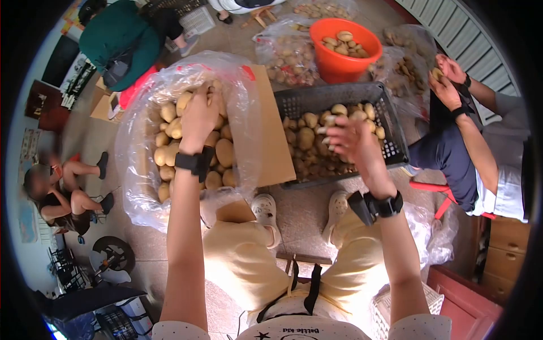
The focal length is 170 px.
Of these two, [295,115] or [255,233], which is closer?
[255,233]

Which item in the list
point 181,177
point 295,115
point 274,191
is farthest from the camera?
point 274,191

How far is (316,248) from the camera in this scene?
2.514 ft

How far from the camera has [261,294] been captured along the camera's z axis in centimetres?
38.6

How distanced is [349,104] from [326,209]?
50.7cm

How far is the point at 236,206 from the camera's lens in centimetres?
41.5

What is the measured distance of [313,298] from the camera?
37.6 cm

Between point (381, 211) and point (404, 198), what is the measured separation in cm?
70.2

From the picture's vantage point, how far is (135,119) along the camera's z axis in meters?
0.448

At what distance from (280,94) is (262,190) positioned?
17.47 inches

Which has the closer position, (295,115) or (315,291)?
(315,291)

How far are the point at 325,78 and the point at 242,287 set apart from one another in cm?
100.2

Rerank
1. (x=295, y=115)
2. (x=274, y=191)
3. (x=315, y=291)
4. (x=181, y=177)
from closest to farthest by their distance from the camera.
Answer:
(x=181, y=177) < (x=315, y=291) < (x=295, y=115) < (x=274, y=191)

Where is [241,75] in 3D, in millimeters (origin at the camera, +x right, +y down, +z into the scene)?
(-74, -262, 380)

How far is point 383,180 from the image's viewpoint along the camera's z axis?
231 millimetres

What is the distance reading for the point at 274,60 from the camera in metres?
0.805

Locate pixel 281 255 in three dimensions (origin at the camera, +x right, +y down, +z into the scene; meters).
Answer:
(0.056, 0.365, 0.780)

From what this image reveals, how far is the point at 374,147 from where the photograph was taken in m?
0.238

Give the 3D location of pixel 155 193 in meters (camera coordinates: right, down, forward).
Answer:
(-0.335, 0.042, 0.429)

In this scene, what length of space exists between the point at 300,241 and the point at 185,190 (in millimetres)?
656

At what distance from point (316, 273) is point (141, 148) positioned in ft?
2.209

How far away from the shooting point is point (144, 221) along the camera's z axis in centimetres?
39.0
